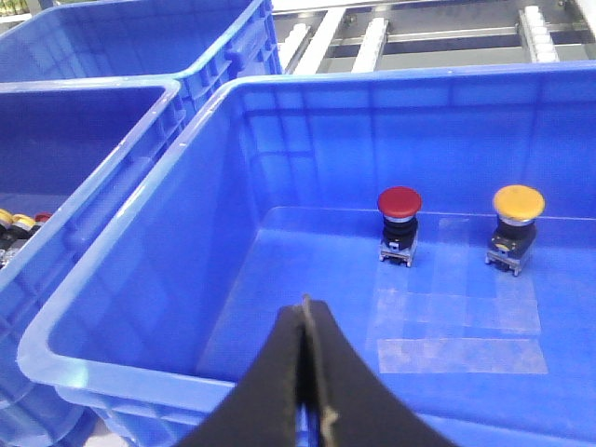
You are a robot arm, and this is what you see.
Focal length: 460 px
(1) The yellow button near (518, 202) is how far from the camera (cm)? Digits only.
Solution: 38
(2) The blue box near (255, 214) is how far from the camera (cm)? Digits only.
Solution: 51
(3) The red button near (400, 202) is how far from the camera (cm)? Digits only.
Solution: 41
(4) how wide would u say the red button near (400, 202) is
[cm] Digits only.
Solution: 4
